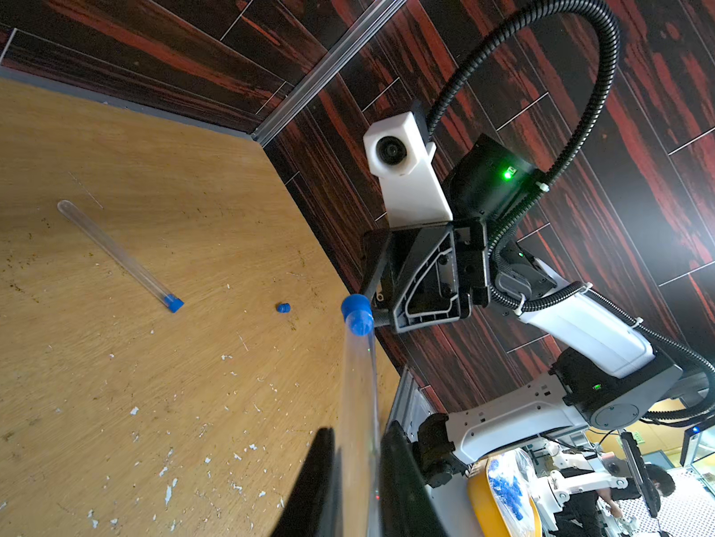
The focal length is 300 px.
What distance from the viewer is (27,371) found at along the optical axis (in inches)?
9.67

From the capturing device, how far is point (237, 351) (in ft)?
1.399

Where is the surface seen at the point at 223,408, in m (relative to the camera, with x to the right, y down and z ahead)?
(-0.166, 0.163, 0.368)

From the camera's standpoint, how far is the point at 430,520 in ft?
0.188

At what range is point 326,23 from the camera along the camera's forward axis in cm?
62.9

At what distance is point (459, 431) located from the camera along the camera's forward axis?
0.503m

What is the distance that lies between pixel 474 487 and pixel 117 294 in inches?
33.39

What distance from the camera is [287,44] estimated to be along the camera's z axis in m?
0.608

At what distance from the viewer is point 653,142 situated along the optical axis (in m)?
0.588

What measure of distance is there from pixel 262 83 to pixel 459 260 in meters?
0.642

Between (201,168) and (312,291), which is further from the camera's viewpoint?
(312,291)

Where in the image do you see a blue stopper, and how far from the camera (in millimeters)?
(174, 304), 372 millimeters

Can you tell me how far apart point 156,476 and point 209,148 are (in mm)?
538

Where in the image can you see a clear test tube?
(358, 394)

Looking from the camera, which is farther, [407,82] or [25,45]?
[407,82]

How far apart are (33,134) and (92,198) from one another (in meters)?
0.084

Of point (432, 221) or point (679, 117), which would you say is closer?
point (432, 221)

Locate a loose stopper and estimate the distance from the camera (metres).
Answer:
(283, 307), 0.547 metres

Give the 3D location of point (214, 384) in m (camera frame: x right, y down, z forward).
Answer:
(-0.180, 0.137, 0.374)

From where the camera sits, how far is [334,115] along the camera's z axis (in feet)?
2.472
